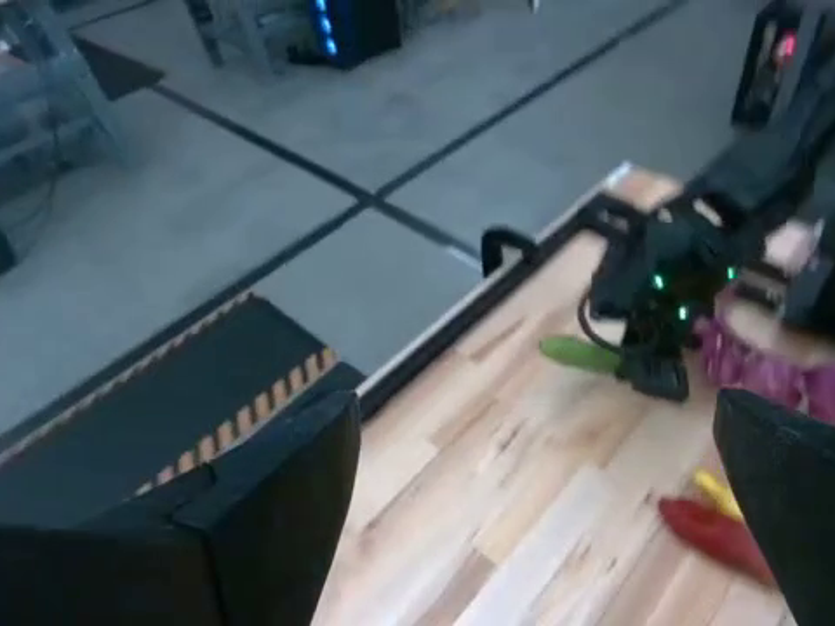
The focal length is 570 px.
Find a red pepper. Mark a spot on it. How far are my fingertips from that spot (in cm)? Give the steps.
Where the fingertips would meet: at (538, 417), depth ≈ 11.0 cm
Red pepper: at (707, 529), depth ≈ 52.5 cm
Ahead = object depth - fingertip depth = 52.5 - 11.0 = 41.5 cm
Right of the fingertips ≈ 19.7 cm
Down from the fingertips ≈ 17.9 cm
Distance = √(ahead² + right² + down²) = √(41.5² + 19.7² + 17.9²) = 49.3 cm
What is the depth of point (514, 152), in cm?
257.7
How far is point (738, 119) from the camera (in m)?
2.54
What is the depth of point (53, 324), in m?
1.98
